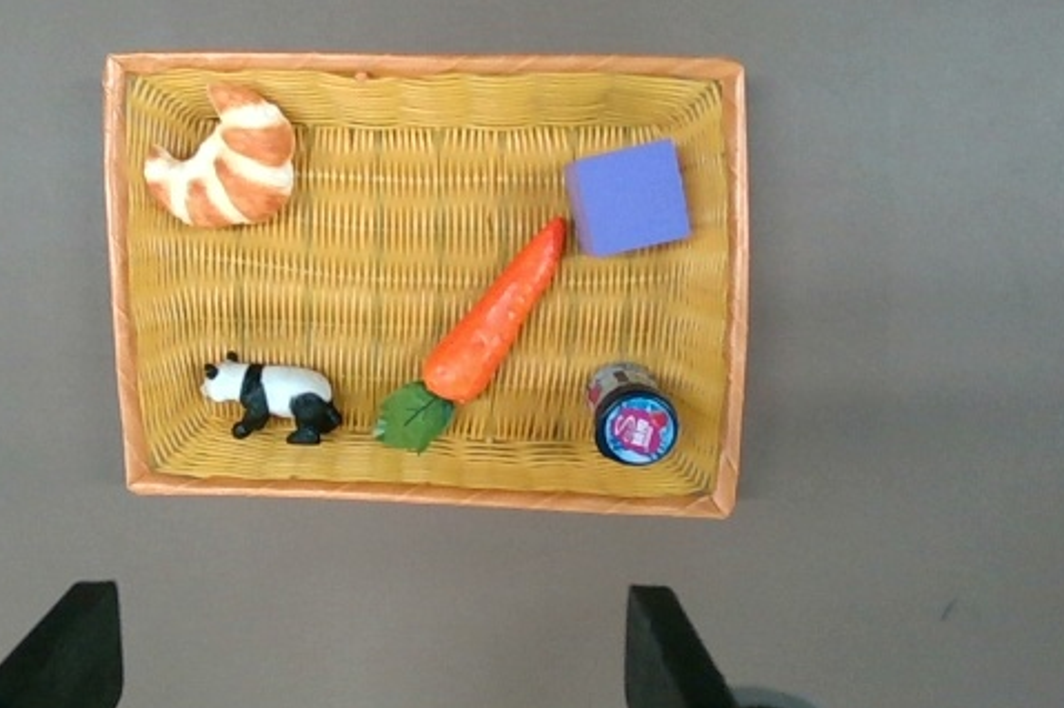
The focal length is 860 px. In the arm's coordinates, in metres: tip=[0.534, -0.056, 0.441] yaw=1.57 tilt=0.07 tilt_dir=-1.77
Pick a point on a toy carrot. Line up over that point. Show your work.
Toy carrot: pixel (460, 367)
Going straight down, the gripper lands at: (453, 359)
Error right in the picture ~ 0.005 m
Error up in the picture ~ -0.005 m
Picture right, in the arm's axes = (cos(yaw), sin(yaw)) = (cos(1.57), sin(1.57)) = (0.001, 1.000)
Picture up, in the arm's axes = (-sin(yaw), cos(yaw)) = (-1.000, 0.001)
Move = error right * picture right + error up * picture up = 0.005 * (0.001, 1.000) + (-0.005) * (-1.000, 0.001) = (0.005, 0.005) m
Target = tip + move = (0.534, -0.056) + (0.005, 0.005) = (0.539, -0.051) m
Distance to move = sqrt(0.005**2 + 0.005**2) = 0.007 m
Lined up before the move (within 0.02 m)? 0.007 < 0.02, so yes
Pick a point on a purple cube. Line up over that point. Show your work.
Purple cube: pixel (625, 191)
Going straight down, the gripper lands at: (453, 359)
Error right in the picture ~ 0.106 m
Error up in the picture ~ 0.105 m
Picture right, in the arm's axes = (cos(yaw), sin(yaw)) = (cos(1.57), sin(1.57)) = (0.001, 1.000)
Picture up, in the arm's axes = (-sin(yaw), cos(yaw)) = (-1.000, 0.001)
Move = error right * picture right + error up * picture up = 0.106 * (0.001, 1.000) + 0.105 * (-1.000, 0.001) = (-0.105, 0.106) m
Target = tip + move = (0.534, -0.056) + (-0.105, 0.106) = (0.429, 0.050) m
Distance to move = sqrt((-0.105)**2 + 0.106**2) = 0.149 m
Lined up before the move (within 0.02 m)? 0.149 >= 0.02, so no
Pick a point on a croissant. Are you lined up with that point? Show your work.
Croissant: pixel (238, 178)
Going straight down, the gripper lands at: (453, 359)
Error right in the picture ~ -0.136 m
Error up in the picture ~ 0.120 m
Picture right, in the arm's axes = (cos(yaw), sin(yaw)) = (cos(1.57), sin(1.57)) = (0.001, 1.000)
Picture up, in the arm's axes = (-sin(yaw), cos(yaw)) = (-1.000, 0.001)
Move = error right * picture right + error up * picture up = -0.136 * (0.001, 1.000) + 0.120 * (-1.000, 0.001) = (-0.120, -0.136) m
Target = tip + move = (0.534, -0.056) + (-0.120, -0.136) = (0.414, -0.192) m
Distance to move = sqrt((-0.120)**2 + (-0.136)**2) = 0.181 m
Lined up (within 0.02 m)? 0.181 >= 0.02, so no
